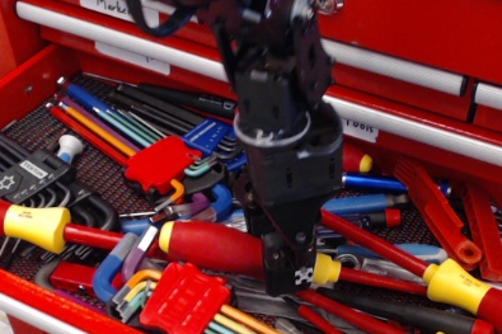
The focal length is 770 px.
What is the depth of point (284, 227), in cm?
40.6
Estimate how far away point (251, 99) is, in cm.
38.2
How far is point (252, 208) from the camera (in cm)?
46.2
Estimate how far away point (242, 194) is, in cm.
46.1
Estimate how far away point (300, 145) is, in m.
0.40
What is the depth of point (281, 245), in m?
0.42
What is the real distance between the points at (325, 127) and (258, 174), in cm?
4.4
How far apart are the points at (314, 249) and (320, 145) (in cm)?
5.9
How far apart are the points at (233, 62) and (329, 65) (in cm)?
5.0
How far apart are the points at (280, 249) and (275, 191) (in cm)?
3.2
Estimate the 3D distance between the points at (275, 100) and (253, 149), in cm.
3.7
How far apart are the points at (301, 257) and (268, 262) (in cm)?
2.7
